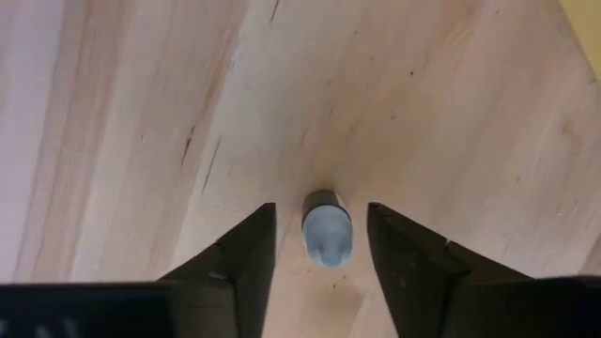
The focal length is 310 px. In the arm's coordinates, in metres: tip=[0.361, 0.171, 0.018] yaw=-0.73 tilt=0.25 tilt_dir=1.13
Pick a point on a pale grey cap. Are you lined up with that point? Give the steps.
Pale grey cap: pixel (327, 230)
Spot straight below the gripper: (328, 221)
Gap right in the image ~ 0.000 m
Gap up in the image ~ 0.000 m
Image right, in the arm's axes = (cos(yaw), sin(yaw)) = (cos(-0.73), sin(-0.73)) = (0.745, -0.667)
Image up, in the arm's axes = (-sin(yaw), cos(yaw)) = (0.667, 0.745)
Move = gap right * image right + gap up * image up = 0.000 * (0.745, -0.667) + 0.000 * (0.667, 0.745) = (0.000, 0.000) m
New position = tip + move = (0.361, 0.171) + (0.000, 0.000) = (0.361, 0.171) m
Distance to move = sqrt(0.000**2 + 0.000**2) = 0.000 m
Lined up (within 0.02 m)? 0.000 < 0.02, so yes
